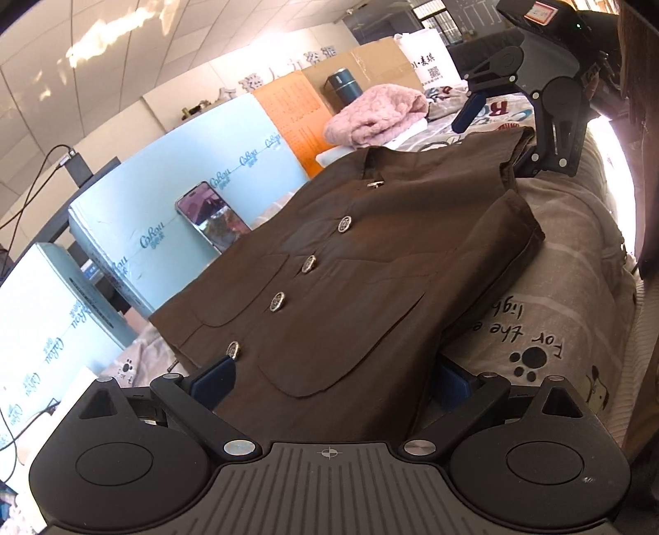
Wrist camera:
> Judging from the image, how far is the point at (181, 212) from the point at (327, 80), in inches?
21.9in
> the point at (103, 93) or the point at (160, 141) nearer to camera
the point at (160, 141)
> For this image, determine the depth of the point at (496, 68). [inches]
8.8in
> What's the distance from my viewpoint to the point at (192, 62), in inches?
127.6in
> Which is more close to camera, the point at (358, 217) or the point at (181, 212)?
the point at (358, 217)
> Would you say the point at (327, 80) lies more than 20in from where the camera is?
yep
